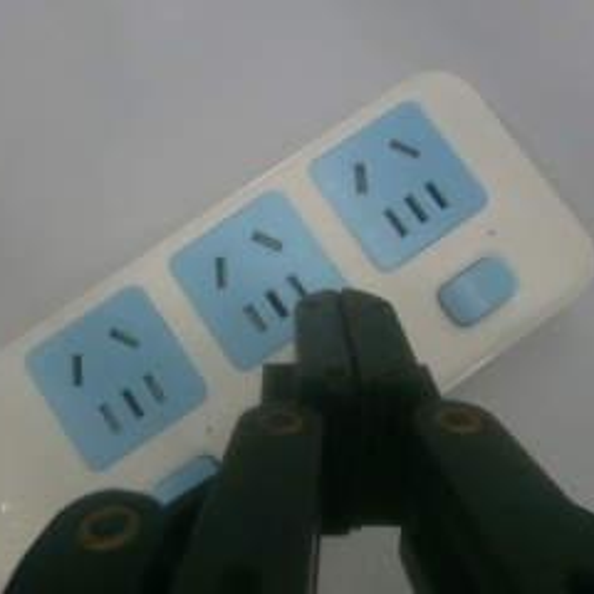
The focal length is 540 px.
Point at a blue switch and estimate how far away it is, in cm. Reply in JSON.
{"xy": [478, 290], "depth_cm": 13.0}
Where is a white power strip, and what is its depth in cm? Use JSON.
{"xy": [409, 211], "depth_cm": 13.4}
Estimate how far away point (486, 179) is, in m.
0.135
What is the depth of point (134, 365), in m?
0.130
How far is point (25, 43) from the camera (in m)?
0.173
